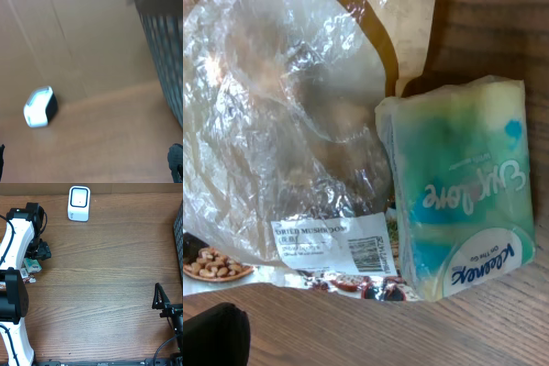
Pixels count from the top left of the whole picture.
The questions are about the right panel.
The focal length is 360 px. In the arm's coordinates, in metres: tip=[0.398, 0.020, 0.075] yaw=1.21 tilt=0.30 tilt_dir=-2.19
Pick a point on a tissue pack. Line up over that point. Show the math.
Tissue pack: pixel (466, 188)
Going straight down, the gripper lands at: (441, 261)
Offset right in the picture ≈ 0.006 m
Offset up in the picture ≈ 0.025 m
Picture right, in the arm's axes = (cos(yaw), sin(yaw)) = (cos(1.21), sin(1.21)) = (0.353, 0.936)
Picture up, in the arm's axes = (-sin(yaw), cos(yaw)) = (-0.936, 0.353)
Move = offset right × picture right + offset up × picture up = 0.006 × (0.353, 0.936) + 0.025 × (-0.936, 0.353) = (-0.021, 0.014) m
New position = tip + move = (0.398, 0.020) + (-0.021, 0.014) = (0.377, 0.034) m
Length of the move = √((-0.021)² + 0.014²) = 0.025 m
Lined up to begin with (within 0.02 m)? 0.025 ≥ 0.02, so no
